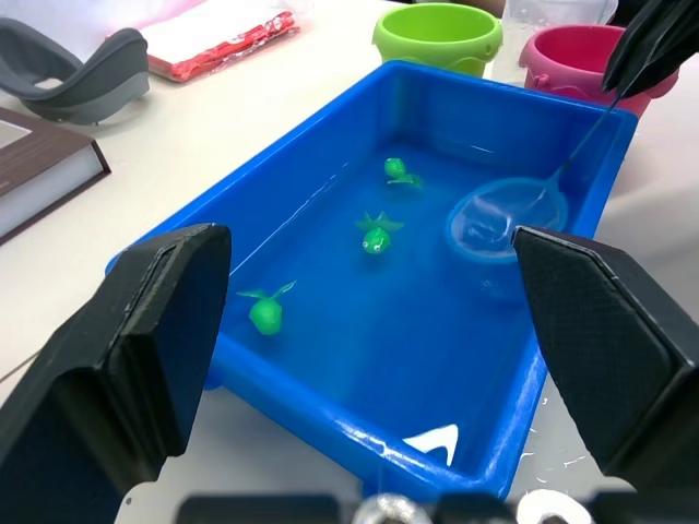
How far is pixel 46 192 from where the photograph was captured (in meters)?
0.34

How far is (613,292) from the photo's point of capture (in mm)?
64

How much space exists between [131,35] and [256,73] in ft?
0.52

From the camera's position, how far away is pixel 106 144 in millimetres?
425

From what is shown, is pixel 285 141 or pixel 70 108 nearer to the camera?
pixel 285 141

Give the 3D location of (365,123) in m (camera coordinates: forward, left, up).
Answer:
(0.326, -0.016, 0.104)

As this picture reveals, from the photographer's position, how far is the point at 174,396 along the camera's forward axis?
0.209ft

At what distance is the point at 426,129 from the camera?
1.137ft

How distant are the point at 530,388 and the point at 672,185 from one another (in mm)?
279

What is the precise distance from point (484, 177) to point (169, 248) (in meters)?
0.29

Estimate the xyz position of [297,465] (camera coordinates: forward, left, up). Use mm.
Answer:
(182, 20, -90)

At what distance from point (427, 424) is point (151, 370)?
0.540 feet

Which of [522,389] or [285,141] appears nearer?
[522,389]

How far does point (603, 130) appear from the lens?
27.1 cm

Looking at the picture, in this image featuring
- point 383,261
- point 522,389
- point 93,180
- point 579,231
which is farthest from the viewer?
point 93,180

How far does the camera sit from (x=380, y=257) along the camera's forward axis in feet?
0.89

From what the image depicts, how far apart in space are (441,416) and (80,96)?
0.43m

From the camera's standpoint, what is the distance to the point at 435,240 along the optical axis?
0.908 feet

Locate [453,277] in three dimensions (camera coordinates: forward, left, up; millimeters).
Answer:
(254, -66, -12)

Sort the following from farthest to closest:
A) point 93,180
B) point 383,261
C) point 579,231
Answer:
point 93,180
point 383,261
point 579,231

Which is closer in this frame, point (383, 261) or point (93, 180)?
point (383, 261)

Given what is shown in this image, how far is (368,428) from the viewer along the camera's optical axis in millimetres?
140

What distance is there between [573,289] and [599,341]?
1.0cm
